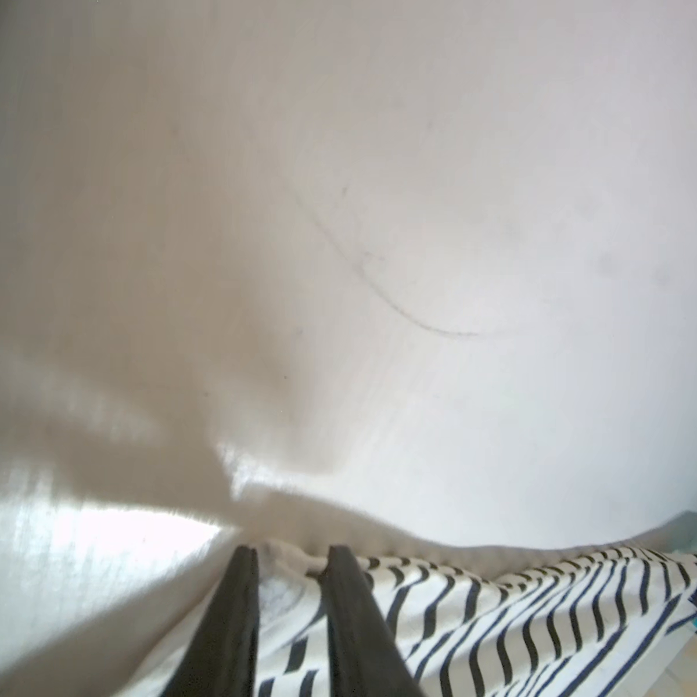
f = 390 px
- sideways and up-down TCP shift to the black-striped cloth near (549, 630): 14.6 centimetres right, 14.9 centimetres down
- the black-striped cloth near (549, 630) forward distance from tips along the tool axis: 6.7 centimetres
